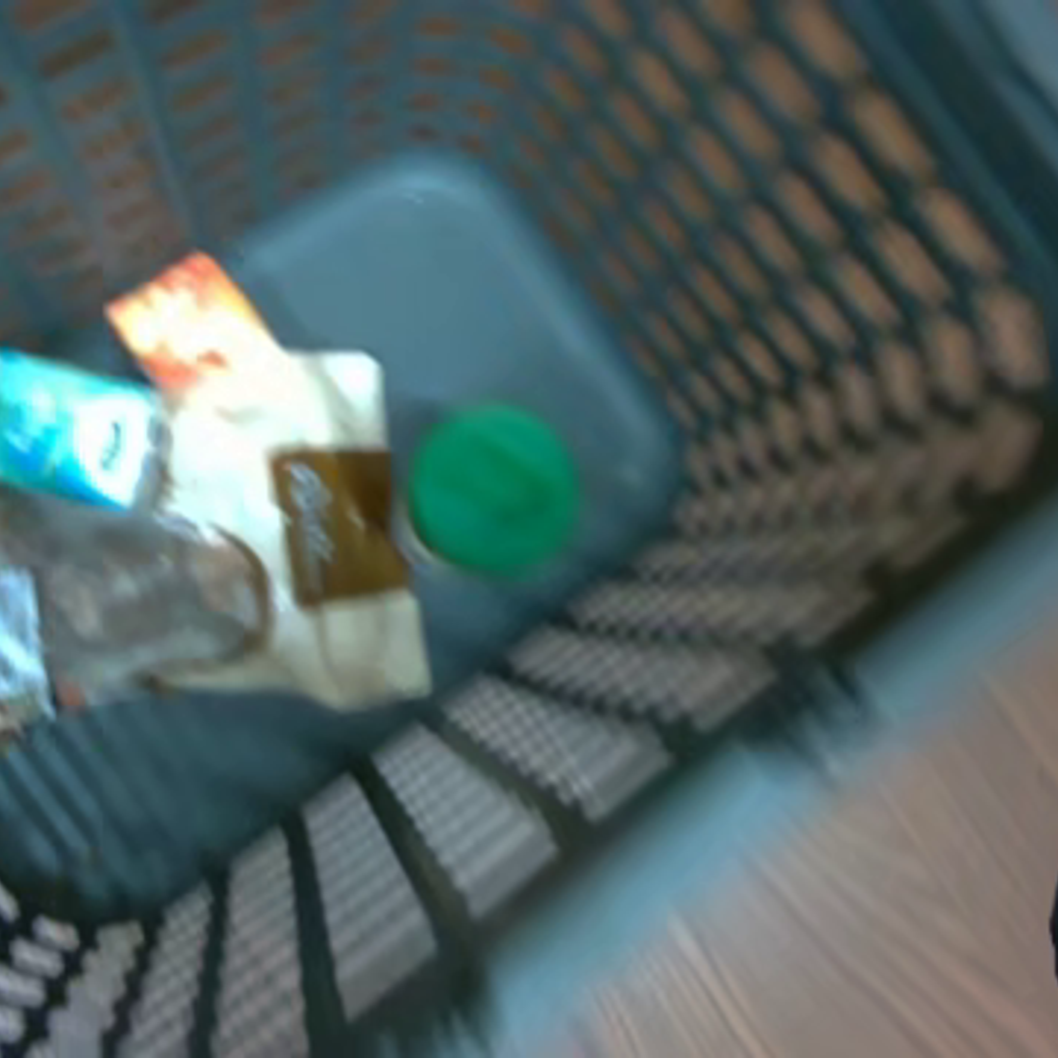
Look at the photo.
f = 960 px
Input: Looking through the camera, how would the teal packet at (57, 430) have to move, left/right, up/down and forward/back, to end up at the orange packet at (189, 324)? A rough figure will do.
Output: right by 4 cm / up by 5 cm / forward by 4 cm
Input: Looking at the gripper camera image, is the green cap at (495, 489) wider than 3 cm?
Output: yep
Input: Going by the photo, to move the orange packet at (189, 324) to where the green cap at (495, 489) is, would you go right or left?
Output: right
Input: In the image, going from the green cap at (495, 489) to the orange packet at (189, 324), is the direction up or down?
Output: up
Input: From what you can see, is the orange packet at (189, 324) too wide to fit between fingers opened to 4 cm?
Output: yep
